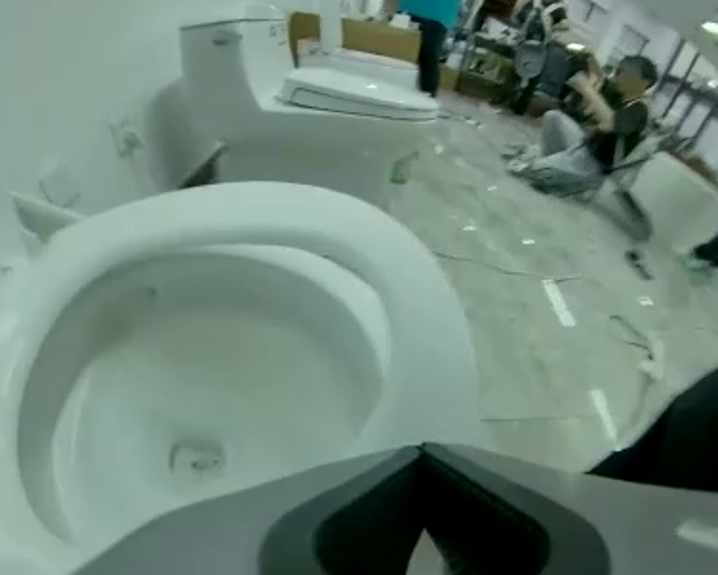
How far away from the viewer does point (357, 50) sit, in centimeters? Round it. Depth: 155 centimeters.
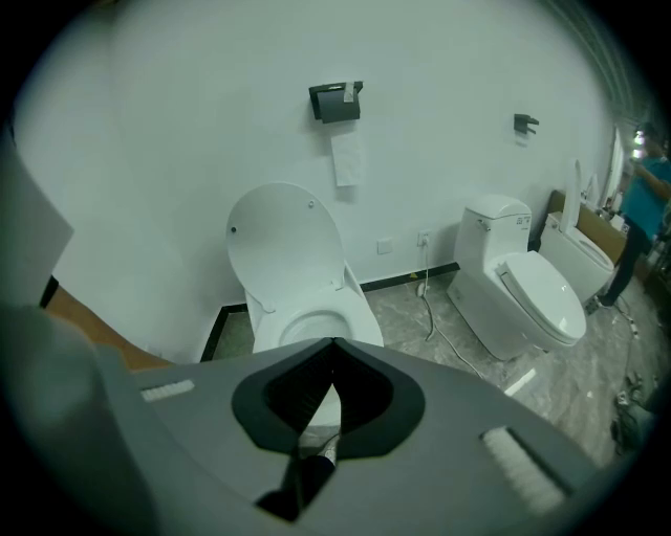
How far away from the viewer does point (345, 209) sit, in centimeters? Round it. Depth: 71 centimeters.
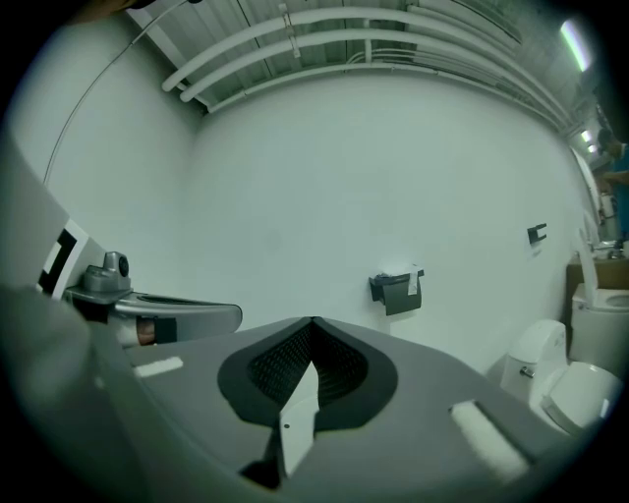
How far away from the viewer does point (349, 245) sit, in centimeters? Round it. Depth: 58 centimeters.
